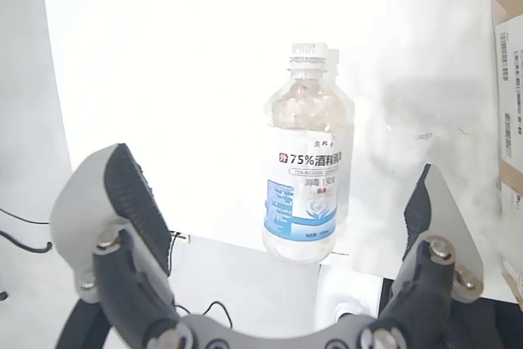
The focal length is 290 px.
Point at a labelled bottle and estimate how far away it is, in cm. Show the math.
Pixel: (305, 114)
Endpoints: (301, 262), (308, 43)
Size in the image = sqrt((308 - 301)**2 + (262 - 43)**2) = 219 px
Real size ~ 17.3 cm
Depth = focal length * real size / size in the image = 290 * 17.3 / 219 = 22.9 cm
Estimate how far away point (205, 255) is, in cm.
113.3
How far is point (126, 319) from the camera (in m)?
0.064
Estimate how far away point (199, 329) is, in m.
0.061
